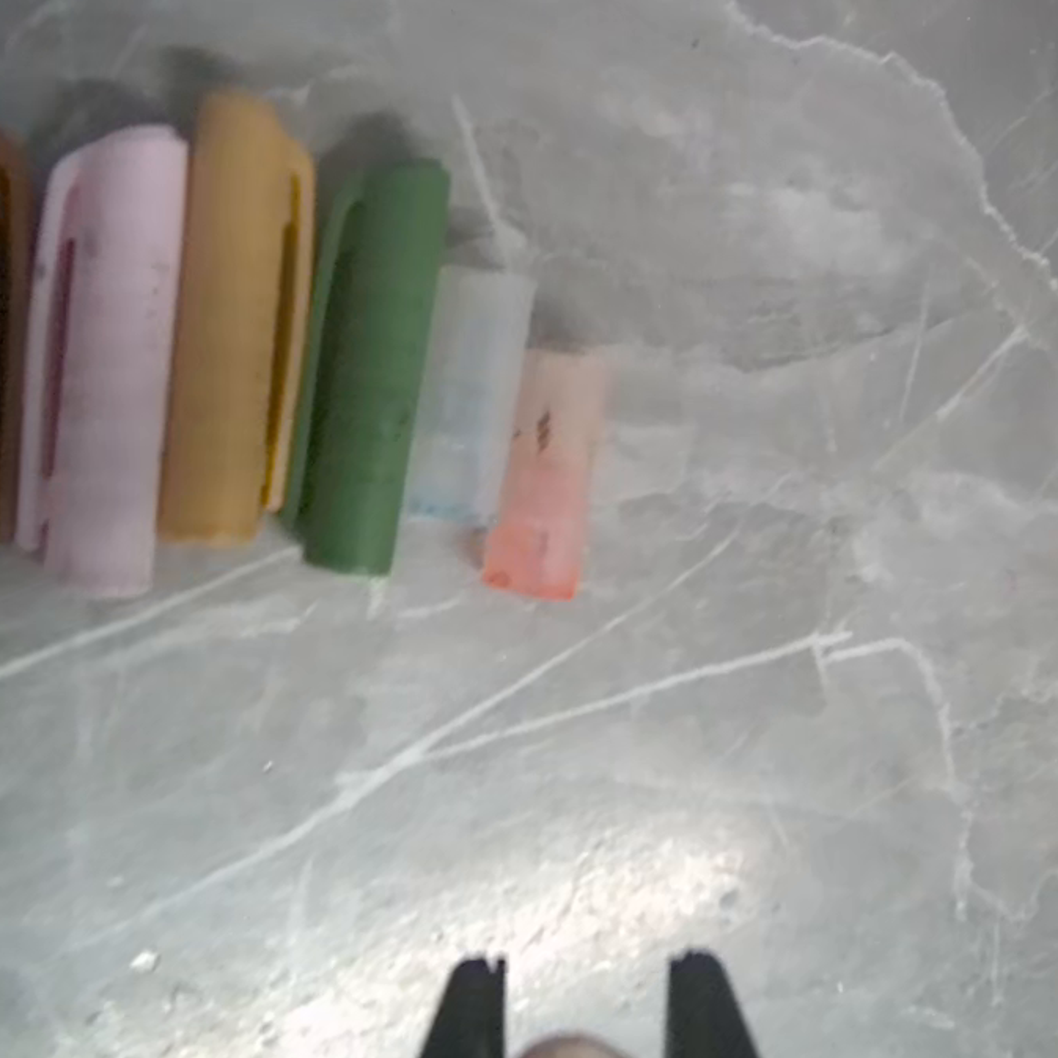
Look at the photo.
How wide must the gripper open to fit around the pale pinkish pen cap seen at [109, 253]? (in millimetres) 18 millimetres.
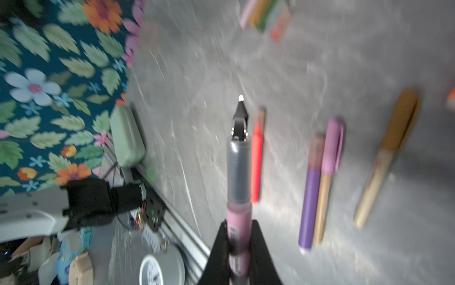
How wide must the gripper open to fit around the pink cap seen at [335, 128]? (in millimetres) 20 millimetres.
